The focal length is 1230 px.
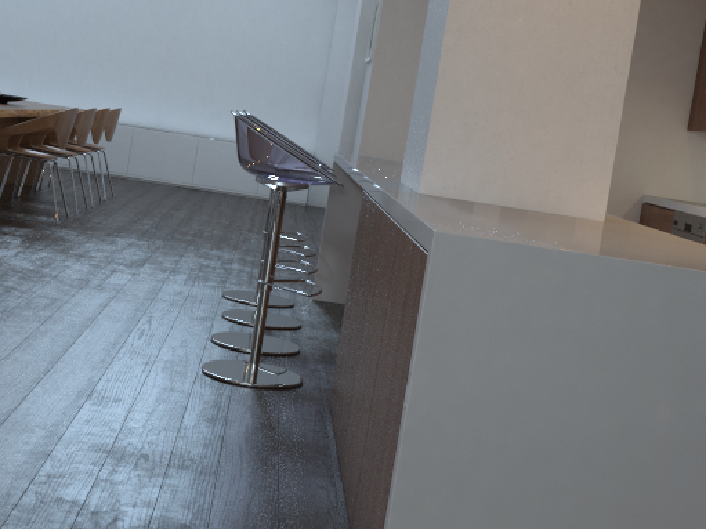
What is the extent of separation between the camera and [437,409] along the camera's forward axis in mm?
2512

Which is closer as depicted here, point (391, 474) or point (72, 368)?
point (391, 474)

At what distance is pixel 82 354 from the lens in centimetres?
479

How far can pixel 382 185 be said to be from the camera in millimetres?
3938

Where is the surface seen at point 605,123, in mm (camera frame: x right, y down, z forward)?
(801, -446, 3839)

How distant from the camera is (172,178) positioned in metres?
13.9

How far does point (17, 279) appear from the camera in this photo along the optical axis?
6224 millimetres

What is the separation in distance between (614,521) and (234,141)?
11679mm

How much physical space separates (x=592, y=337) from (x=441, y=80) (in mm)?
1484

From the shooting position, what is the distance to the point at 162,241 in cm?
872

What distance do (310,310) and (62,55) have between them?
851 cm

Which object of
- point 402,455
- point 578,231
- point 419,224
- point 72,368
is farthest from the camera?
point 72,368

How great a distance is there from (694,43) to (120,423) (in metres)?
5.77

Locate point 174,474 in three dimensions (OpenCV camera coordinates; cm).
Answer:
(-50, 58, 348)

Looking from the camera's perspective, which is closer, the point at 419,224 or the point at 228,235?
the point at 419,224

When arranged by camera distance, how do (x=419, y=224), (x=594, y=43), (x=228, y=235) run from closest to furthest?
(x=419, y=224), (x=594, y=43), (x=228, y=235)

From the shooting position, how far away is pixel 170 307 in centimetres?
612

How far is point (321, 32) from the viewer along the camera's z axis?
1428cm

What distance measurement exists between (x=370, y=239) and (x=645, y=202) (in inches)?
194

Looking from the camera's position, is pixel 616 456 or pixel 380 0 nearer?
pixel 616 456

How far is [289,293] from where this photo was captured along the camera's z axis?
7.18 m

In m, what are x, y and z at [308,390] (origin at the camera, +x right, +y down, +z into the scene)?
(-0.17, 0.48, 4.78)

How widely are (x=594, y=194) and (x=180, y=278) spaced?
3.70 metres
